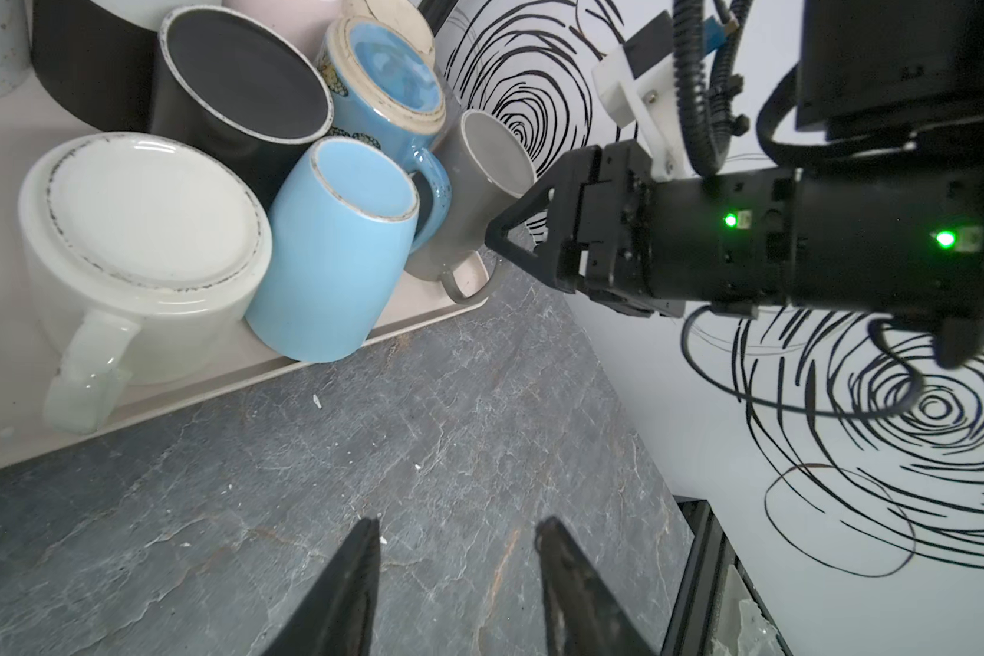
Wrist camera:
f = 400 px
As the camera sees it, are both 'the gripper isn't left of the light blue mug @ <344, 207>' and 'the light blue mug @ <344, 207> isn't right of the gripper' true? Answer: Yes
Does the light blue mug @ <344, 207> lie within pixel columns width / 2 to width? Answer: No
